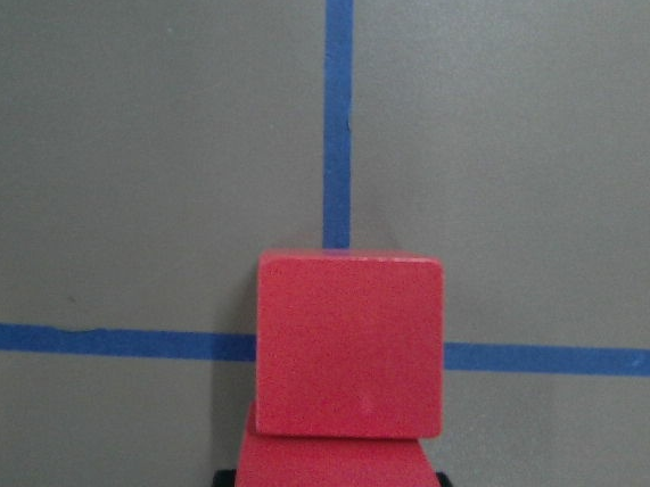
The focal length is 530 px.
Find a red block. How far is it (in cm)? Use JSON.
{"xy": [350, 366], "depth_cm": 14.6}
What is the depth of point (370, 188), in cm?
19.4
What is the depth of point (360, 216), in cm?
19.4
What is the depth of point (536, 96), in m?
0.193
